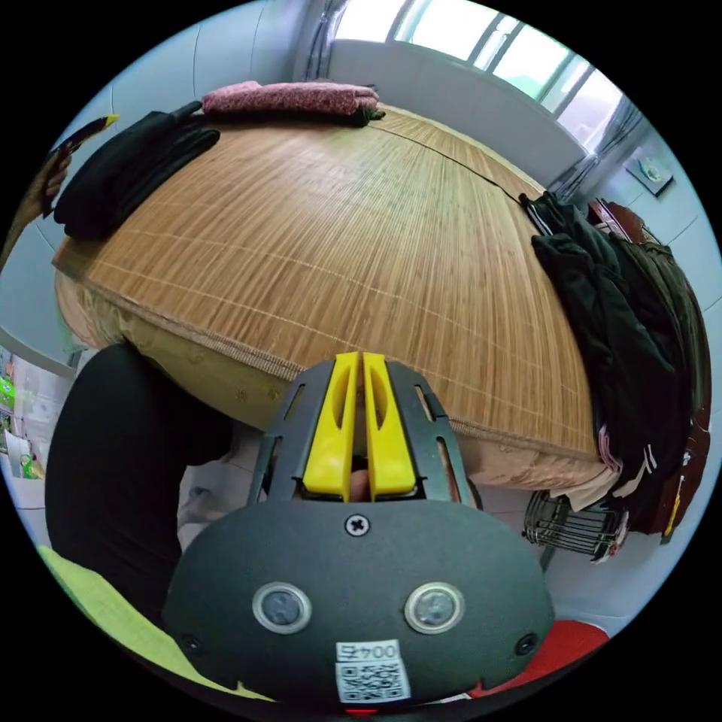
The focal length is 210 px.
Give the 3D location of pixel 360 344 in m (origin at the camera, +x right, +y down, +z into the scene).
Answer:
(-0.002, -0.019, 0.181)

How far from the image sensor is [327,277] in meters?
0.194

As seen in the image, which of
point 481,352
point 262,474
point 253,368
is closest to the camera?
point 262,474

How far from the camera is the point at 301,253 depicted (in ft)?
0.643

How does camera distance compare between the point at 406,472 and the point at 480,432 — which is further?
the point at 480,432

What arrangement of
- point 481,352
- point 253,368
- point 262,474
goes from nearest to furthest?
point 262,474, point 253,368, point 481,352

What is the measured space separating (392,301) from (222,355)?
16.5 cm

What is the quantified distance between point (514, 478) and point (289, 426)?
31.2 centimetres

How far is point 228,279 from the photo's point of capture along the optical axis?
171mm

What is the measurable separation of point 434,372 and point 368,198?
0.261 m

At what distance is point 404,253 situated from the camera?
224 mm

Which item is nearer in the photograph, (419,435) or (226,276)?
(419,435)

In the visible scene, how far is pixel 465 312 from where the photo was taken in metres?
0.220

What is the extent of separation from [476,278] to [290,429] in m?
0.284

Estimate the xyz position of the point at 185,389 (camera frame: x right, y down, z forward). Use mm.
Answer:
(-196, 25, 183)

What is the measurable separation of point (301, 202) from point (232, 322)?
18.6cm

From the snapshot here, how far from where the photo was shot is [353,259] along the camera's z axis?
0.206m

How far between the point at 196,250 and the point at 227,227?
46mm

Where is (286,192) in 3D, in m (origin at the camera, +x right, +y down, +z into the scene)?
(-0.106, -0.241, 0.220)

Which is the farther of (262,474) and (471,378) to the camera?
(471,378)

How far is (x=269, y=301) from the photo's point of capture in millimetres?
175

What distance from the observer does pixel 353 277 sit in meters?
0.200

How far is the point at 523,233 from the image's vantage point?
35.2cm
